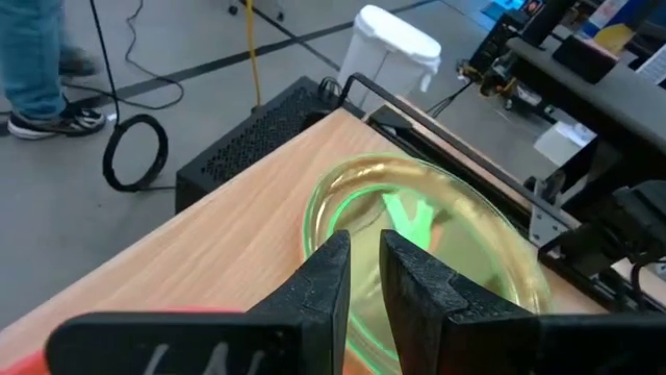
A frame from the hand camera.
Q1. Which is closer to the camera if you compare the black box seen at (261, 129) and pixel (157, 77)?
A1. the black box seen at (261, 129)

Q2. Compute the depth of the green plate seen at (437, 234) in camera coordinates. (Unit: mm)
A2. 214 mm

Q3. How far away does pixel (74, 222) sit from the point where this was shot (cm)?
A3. 112.5 cm

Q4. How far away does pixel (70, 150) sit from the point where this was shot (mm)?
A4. 1282 mm

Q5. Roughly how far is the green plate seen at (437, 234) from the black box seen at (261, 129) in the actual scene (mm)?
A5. 712 mm

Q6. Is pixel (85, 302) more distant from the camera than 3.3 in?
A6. yes

